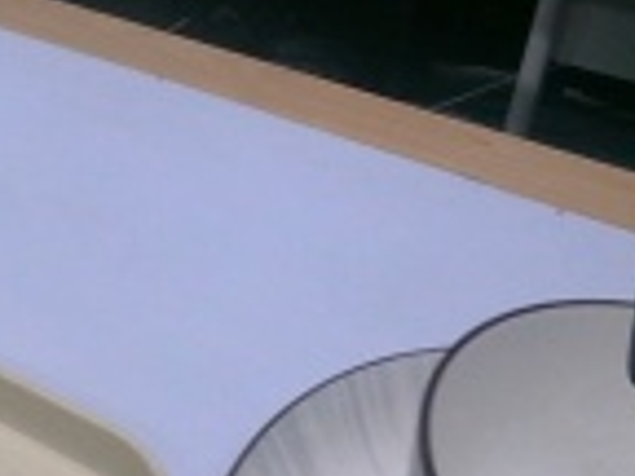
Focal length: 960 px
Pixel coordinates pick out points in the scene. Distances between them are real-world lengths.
Q: What's the distance between the spot at pixel (288, 160) and the spot at pixel (610, 59)? Round it. Reply in plain English.
A: I get 1.38 m.
Q: From the spot at pixel (63, 134), how far is the spot at pixel (447, 209)? Round it. Reply in plain English.
A: Close to 0.17 m.
Q: I need to know if the spot at pixel (302, 19) is closer than 4 m to the camera. True or false?
A: True.
Q: Say which is nearer to the lens: the spot at pixel (623, 50) or the spot at pixel (288, 160). Reply in plain English.
A: The spot at pixel (288, 160), it seems.
